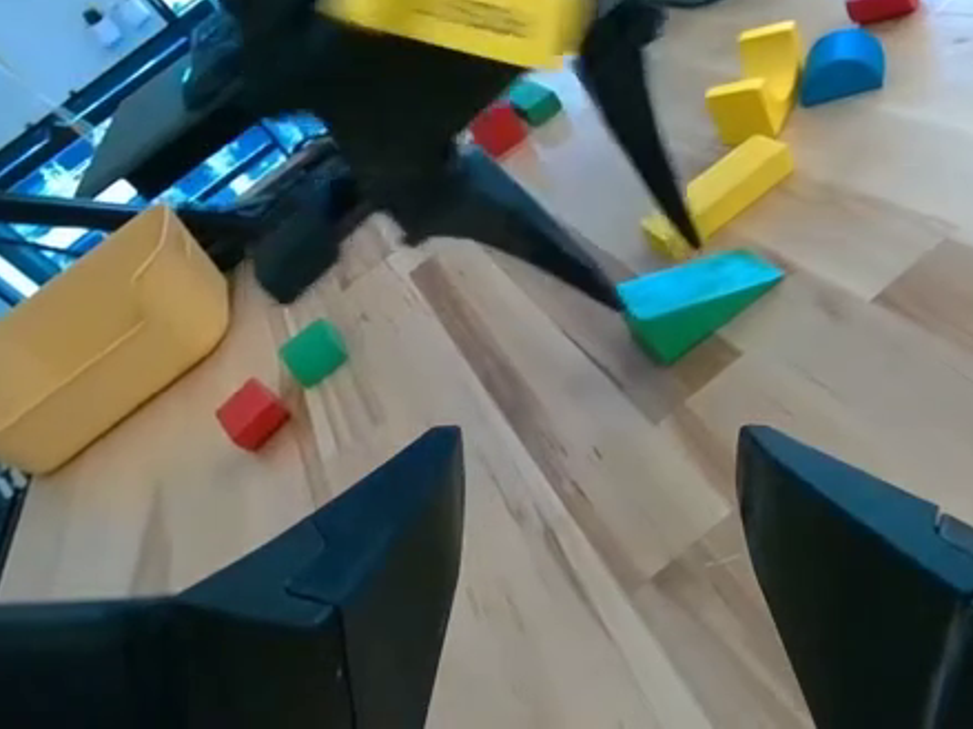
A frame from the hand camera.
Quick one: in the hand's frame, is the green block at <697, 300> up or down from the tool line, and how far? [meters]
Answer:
Down 0.031 meters.
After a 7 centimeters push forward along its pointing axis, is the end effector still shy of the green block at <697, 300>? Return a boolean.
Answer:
True
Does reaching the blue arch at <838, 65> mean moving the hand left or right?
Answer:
Right.
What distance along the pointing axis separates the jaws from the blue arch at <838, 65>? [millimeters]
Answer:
Roughly 270 millimeters.
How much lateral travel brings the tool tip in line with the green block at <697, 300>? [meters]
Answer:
Right 0.049 meters.
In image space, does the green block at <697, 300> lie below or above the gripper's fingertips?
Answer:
Above.
